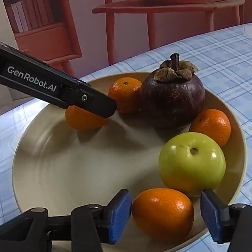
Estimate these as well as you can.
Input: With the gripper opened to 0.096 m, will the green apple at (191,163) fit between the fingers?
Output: yes
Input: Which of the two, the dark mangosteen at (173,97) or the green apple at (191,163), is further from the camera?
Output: the dark mangosteen
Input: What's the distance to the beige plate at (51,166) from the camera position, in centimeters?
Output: 20 cm
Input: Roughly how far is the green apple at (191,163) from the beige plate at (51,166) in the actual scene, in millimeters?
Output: 124 mm
